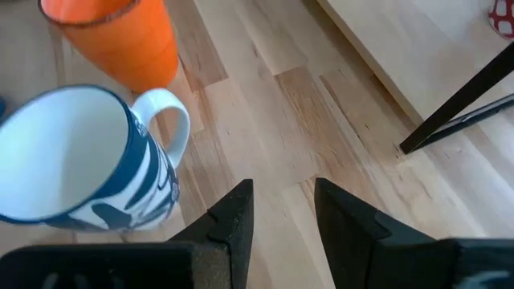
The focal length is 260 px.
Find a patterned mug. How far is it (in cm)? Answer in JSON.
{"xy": [88, 177], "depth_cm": 17.4}
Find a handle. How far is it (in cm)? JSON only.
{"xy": [157, 99], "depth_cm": 16.3}
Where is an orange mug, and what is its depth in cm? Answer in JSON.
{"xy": [118, 30], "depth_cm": 19.7}
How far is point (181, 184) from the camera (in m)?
0.239
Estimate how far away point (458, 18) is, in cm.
23.9
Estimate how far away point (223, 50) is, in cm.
30.3
